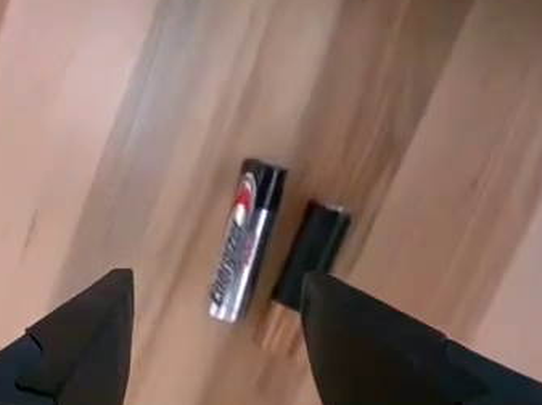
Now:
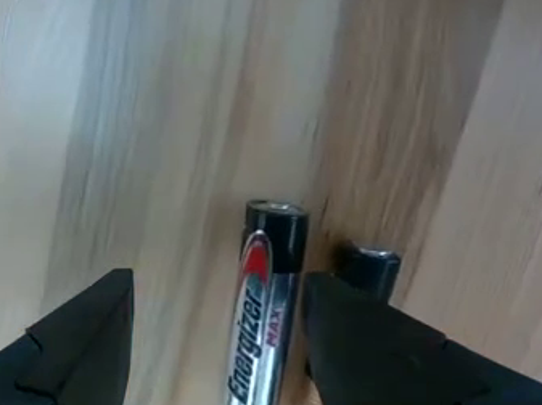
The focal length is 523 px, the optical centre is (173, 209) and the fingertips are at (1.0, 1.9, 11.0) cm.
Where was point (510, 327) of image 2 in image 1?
[443, 283]
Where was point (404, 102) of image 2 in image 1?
[372, 104]
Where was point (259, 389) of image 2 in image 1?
[233, 296]
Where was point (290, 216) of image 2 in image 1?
[274, 167]
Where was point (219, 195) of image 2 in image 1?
[225, 150]
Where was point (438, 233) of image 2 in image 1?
[389, 206]
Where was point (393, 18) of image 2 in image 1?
[371, 42]
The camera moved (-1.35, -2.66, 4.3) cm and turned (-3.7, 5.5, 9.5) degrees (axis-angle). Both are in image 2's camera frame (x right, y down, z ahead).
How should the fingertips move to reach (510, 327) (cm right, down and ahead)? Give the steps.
Match in image 1: (443, 283)
Lens distortion: small
With the camera's turn undone = (443, 283) rotated by (3.7, -5.5, -9.5) degrees = (387, 207)
Parallax in x = 387 - 510 = -123 px
Pixels from centre = 387 - 173 = 214 px
Depth = (focal length * move right - pixels from centre * move ahead) / parallax = (523 * (-1.35) - 214 * 4.3) / (-123) = (-706.05 - 920.2) / (-123) = -1626.25 / (-123) = 13.2 cm
Right of the camera = (x - centre x) * depth / focal length = (510 - 173) * 13.2 / 523 = 8.5 cm
Down from the camera = (y - centre y) * depth / focal length = (327 - 209) * 13.2 / 523 = 3.0 cm
From the fingertips = (right, down, depth) - fingertips = (8.5, 3.0, 13.2) - (1.0, 1.9, 11.0) = (7.5, 1.1, 2.2) cm
Would closing now pinch that exact spot? no
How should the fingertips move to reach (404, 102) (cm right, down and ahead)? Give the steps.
Match in image 1: (372, 104)
Lens distortion: small
With the camera's turn undone = (372, 104) rotated by (3.7, -5.5, -9.5) degrees = (297, 45)
Parallax in x = 297 - 404 = -107 px
Pixels from centre = 297 - 173 = 124 px
Depth = (focal length * move right - pixels from centre * move ahead) / parallax = (523 * (-1.35) - 124 * 4.3) / (-107) = (-706.05 - 533.2) / (-107) = -1239.25 / (-107) = 11.6 cm
Right of the camera = (x - centre x) * depth / focal length = (404 - 173) * 11.6 / 523 = 5.1 cm
Down from the camera = (y - centre y) * depth / focal length = (102 - 209) * 11.6 / 523 = -2.4 cm
From the fingertips = (right, down, depth) - fingertips = (5.1, -2.4, 11.6) - (1.0, 1.9, 11.0) = (4.1, -4.3, 0.6) cm
Would closing now pinch that exact spot? no
